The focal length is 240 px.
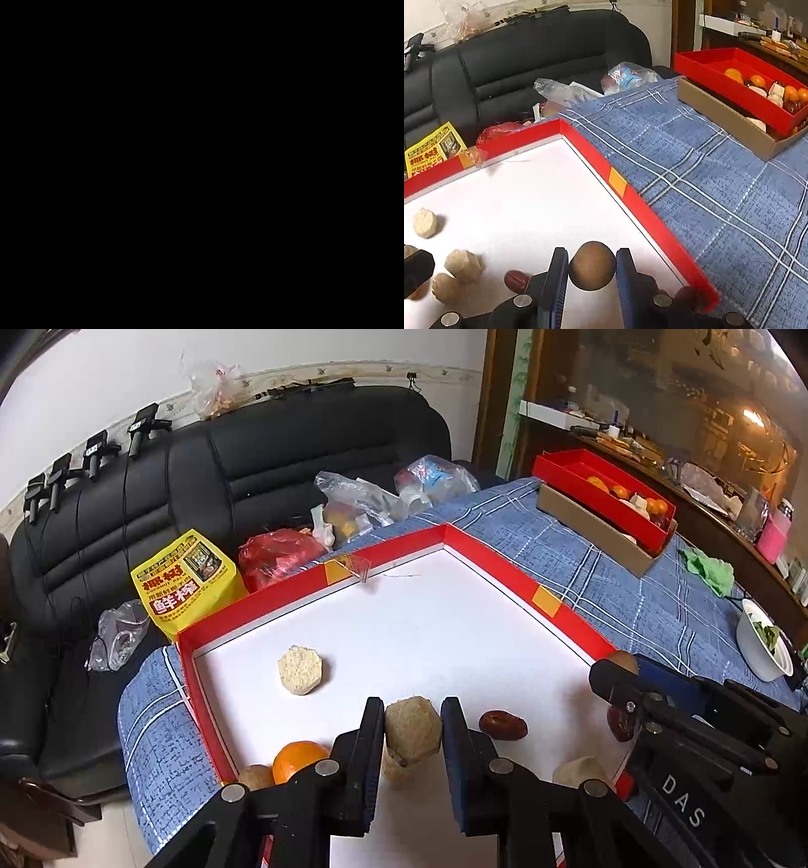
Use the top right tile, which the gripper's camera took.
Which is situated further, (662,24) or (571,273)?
(662,24)

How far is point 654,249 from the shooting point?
0.613ft

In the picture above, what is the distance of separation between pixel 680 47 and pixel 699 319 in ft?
4.604

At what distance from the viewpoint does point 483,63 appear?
2.894 ft

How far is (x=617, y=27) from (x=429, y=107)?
94.6 centimetres

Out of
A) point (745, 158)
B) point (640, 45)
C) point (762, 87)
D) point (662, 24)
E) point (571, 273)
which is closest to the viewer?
point (571, 273)

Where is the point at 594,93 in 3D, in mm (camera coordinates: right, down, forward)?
(-44, -284, 930)

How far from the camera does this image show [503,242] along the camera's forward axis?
0.617 feet

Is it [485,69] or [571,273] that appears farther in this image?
[485,69]

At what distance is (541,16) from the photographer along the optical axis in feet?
3.271

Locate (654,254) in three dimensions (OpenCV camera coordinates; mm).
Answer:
(41, 72, 183)

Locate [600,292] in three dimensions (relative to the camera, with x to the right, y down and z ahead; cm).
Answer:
(-0.3, 9.3, 15.9)

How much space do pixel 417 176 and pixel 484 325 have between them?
24.1 cm

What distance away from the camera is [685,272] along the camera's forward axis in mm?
157

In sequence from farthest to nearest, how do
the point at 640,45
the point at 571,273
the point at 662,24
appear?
the point at 662,24, the point at 640,45, the point at 571,273

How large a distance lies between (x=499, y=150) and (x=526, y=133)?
0.039 metres

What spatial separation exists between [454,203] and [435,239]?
4.6 cm

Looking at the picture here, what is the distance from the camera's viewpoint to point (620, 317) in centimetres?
14.4

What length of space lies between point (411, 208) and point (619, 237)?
0.241m

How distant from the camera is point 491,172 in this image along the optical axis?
25.6 centimetres

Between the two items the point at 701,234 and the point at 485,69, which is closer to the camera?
the point at 701,234

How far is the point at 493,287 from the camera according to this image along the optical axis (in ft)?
0.510

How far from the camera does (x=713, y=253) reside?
18.6 centimetres
